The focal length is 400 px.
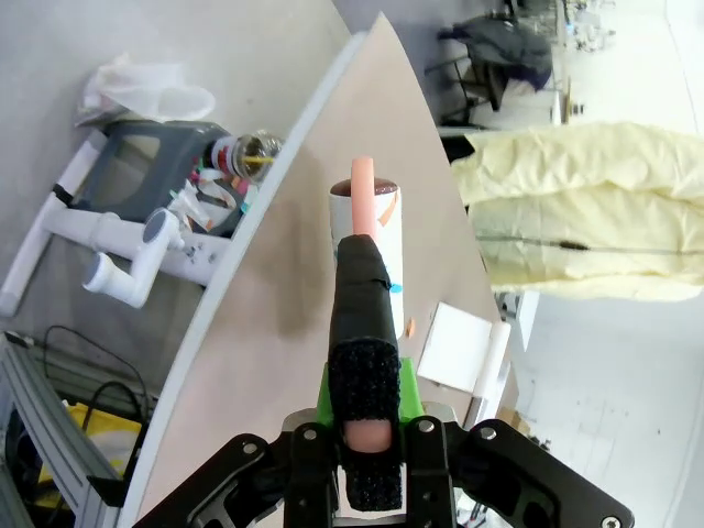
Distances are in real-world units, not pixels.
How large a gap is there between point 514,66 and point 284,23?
1740mm

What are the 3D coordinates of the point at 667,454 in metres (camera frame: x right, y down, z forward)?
(3.117, 1.724, 2.890)

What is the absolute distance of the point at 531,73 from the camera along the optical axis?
86.75 inches

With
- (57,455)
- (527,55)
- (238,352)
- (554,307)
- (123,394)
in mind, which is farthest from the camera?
(554,307)

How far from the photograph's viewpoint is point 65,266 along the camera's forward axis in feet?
2.612

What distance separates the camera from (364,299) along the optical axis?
12.6 cm

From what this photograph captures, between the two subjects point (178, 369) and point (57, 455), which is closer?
point (178, 369)

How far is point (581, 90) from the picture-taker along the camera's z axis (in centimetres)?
256.8

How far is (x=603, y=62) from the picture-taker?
2.297 meters

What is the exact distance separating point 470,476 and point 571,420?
435.0 centimetres

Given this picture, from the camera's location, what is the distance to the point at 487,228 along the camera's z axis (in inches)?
33.11

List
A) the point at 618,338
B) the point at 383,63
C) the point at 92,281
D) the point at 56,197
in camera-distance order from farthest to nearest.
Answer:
the point at 618,338, the point at 56,197, the point at 383,63, the point at 92,281

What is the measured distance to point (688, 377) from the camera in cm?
309.9

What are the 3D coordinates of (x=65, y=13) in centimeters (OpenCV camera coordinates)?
(-72.2, -66.6, 60.6)

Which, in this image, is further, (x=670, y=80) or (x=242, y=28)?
(x=670, y=80)

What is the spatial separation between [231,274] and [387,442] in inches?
5.67

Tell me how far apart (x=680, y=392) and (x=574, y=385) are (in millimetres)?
1244

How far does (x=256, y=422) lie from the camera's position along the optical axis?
0.258 m

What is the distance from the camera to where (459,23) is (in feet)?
7.991

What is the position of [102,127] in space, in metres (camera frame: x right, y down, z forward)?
(-0.654, -0.402, 0.812)

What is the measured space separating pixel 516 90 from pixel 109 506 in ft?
9.811

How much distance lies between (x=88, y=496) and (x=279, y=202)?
0.376 metres

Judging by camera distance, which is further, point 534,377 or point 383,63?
point 534,377
